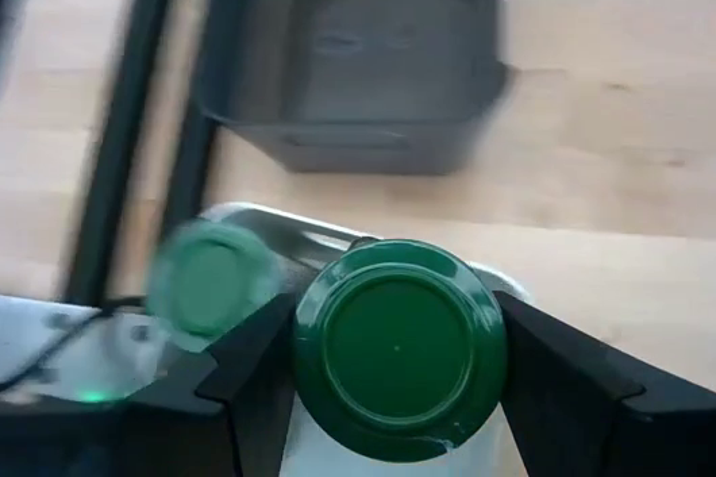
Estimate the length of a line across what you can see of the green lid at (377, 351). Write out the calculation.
Actual span ≈ 4.1 cm
Opposite edges: (296, 351), (505, 351)
Span in the image = 505 − 296 = 209 px
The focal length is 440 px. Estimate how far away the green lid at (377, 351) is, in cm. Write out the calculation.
Distance = focal length × actual span ÷ span in the image = 440 × 4.1 ÷ 209 = 8.6 cm
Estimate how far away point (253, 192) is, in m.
0.269
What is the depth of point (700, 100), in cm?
23.1
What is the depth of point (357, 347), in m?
0.086
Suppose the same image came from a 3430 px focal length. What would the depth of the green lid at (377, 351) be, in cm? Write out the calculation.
Distance = focal length × actual span ÷ span in the image = 3430 × 4.1 ÷ 209 = 67.3 cm
